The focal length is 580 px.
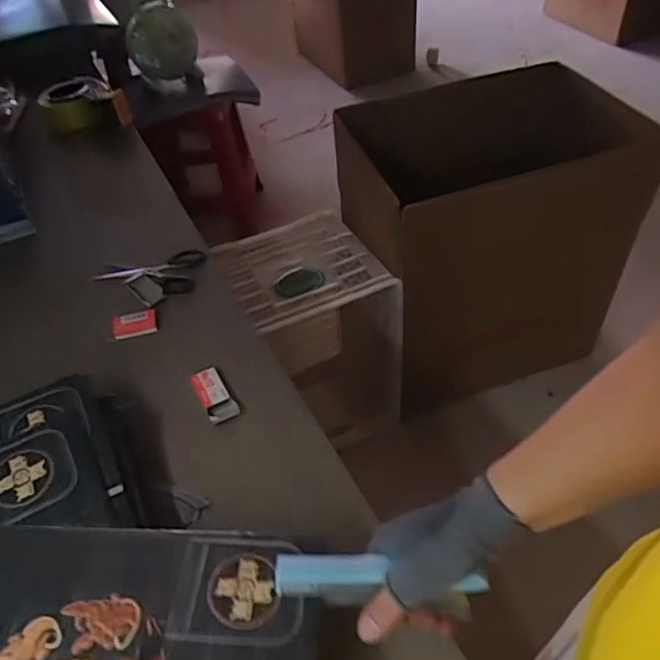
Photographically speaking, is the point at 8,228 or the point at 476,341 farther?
the point at 476,341

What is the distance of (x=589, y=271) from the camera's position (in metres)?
1.206

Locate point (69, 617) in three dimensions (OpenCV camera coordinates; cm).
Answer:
(-18.8, 20.7, 42.0)

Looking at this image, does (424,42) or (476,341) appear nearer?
(476,341)

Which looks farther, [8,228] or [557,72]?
[557,72]

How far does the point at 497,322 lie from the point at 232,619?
951 millimetres

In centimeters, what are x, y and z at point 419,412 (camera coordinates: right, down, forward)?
(22.3, 20.4, 143.9)

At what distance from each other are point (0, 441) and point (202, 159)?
1528mm

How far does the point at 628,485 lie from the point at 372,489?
1.105 meters

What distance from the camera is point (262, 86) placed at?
2.371 metres

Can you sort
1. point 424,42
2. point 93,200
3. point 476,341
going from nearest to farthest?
point 93,200, point 476,341, point 424,42

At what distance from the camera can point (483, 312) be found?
3.955 ft

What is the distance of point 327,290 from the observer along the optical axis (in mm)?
1129

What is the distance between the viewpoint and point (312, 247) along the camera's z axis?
1213 mm

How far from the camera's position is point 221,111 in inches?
70.09

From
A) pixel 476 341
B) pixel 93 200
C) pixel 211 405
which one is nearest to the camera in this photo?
pixel 211 405

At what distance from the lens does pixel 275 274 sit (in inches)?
46.45

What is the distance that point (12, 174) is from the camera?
3.037 feet

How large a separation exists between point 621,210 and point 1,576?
113.4cm

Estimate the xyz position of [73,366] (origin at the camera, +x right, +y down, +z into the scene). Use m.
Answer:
(-0.314, 0.045, 0.711)

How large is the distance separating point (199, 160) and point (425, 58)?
3.541ft

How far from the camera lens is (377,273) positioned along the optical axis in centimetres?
116.0

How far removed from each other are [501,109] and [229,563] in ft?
4.034
